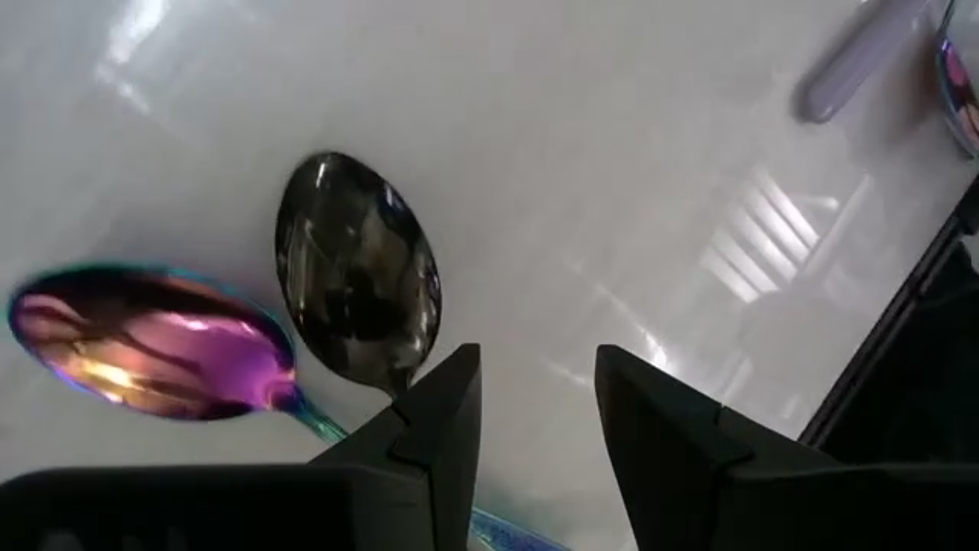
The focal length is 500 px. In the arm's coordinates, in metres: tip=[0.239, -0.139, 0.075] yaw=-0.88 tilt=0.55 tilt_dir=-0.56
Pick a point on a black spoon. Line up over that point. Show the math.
Black spoon: at (360, 291)
Where the gripper would land: (413, 300)
Offset right in the image ≈ -0.019 m
Offset up in the image ≈ 0.005 m
Image right, in the arm's axes = (cos(yaw), sin(yaw)) = (cos(-0.88), sin(-0.88)) = (0.637, -0.771)
Image up, in the arm's axes = (-sin(yaw), cos(yaw)) = (0.771, 0.637)
Move = offset right × image right + offset up × image up = -0.019 × (0.637, -0.771) + 0.005 × (0.771, 0.637) = (-0.008, 0.018) m
Target = tip + move = (0.239, -0.139) + (-0.008, 0.018) = (0.231, -0.121) m
Distance to move = √((-0.008)² + 0.018²) = 0.01970 m
Already lined up (within 0.02 m)? 0.01970 < 0.02, so yes
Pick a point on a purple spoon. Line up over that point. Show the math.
Purple spoon: at (153, 340)
Where the gripper would land: (413, 300)
Offset right in the image ≈ -0.078 m
Offset up in the image ≈ -0.005 m
Image right, in the arm's axes = (cos(yaw), sin(yaw)) = (cos(-0.88), sin(-0.88)) = (0.637, -0.771)
Image up, in the arm's axes = (-sin(yaw), cos(yaw)) = (0.771, 0.637)
Move = offset right × image right + offset up × image up = -0.078 × (0.637, -0.771) + (-0.005) × (0.771, 0.637) = (-0.054, 0.057) m
Target = tip + move = (0.239, -0.139) + (-0.054, 0.057) = (0.185, -0.082) m
Distance to move = √((-0.054)² + 0.057²) = 0.079 m
Already lined up (within 0.02 m)? 0.079 ≥ 0.02, so no
